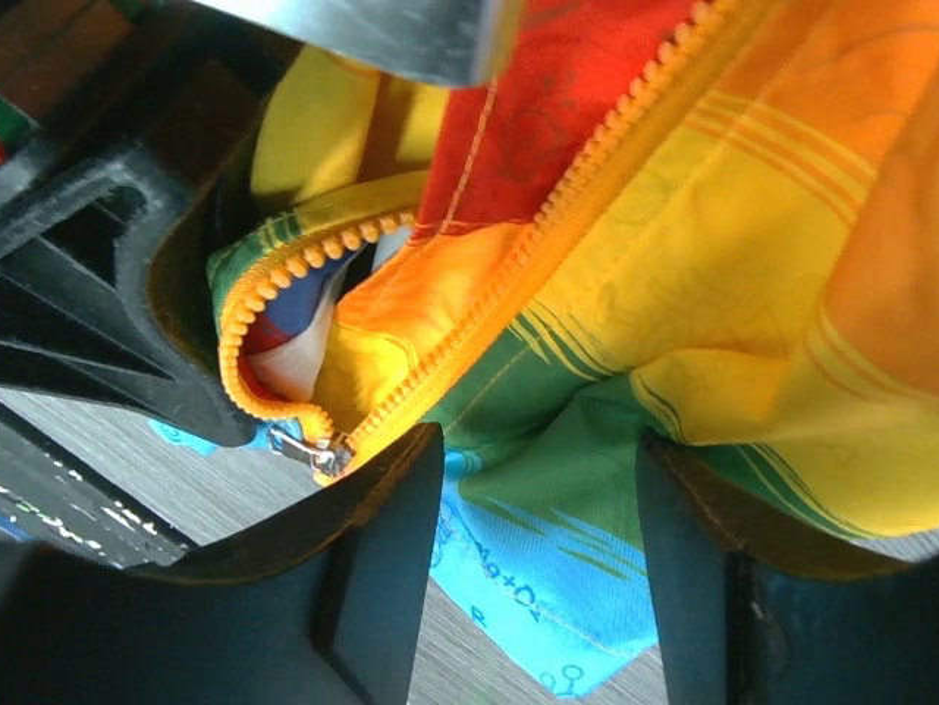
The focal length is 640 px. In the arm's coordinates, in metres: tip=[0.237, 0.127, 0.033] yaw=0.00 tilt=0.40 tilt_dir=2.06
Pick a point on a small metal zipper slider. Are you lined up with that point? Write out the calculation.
Small metal zipper slider: pixel (324, 456)
Spot straight below the gripper: (535, 437)
Gap right in the image ≈ -0.056 m
Gap up in the image ≈ -0.014 m
Image right, in the arm's axes = (cos(yaw), sin(yaw)) = (cos(0.00), sin(0.00)) = (1.000, 0.000)
Image up, in the arm's axes = (-sin(yaw), cos(yaw)) = (0.000, 1.000)
Move = gap right · image right + gap up · image up = -0.056 · (1.000, 0.000) + (-0.014) · (0.000, 1.000) = (-0.056, -0.014) m
Target = tip + move = (0.237, 0.127) + (-0.056, -0.014) = (0.181, 0.113) m
Distance to move = √((-0.056)² + (-0.014)²) = 0.058 m
Lined up (within 0.02 m)? 0.058 ≥ 0.02, so no
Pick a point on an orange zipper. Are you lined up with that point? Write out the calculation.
Orange zipper: pixel (696, 58)
Spot straight below the gripper: (535, 437)
Gap right in the image ≈ 0.027 m
Gap up in the image ≈ 0.083 m
Image right, in the arm's axes = (cos(yaw), sin(yaw)) = (cos(0.00), sin(0.00)) = (1.000, 0.000)
Image up, in the arm's axes = (-sin(yaw), cos(yaw)) = (0.000, 1.000)
Move = gap right · image right + gap up · image up = 0.027 · (1.000, 0.000) + 0.083 · (0.000, 1.000) = (0.027, 0.083) m
Target = tip + move = (0.237, 0.127) + (0.027, 0.083) = (0.264, 0.210) m
Distance to move = √(0.027² + 0.083²) = 0.087 m
Lined up (within 0.02 m)? 0.087 ≥ 0.02, so no
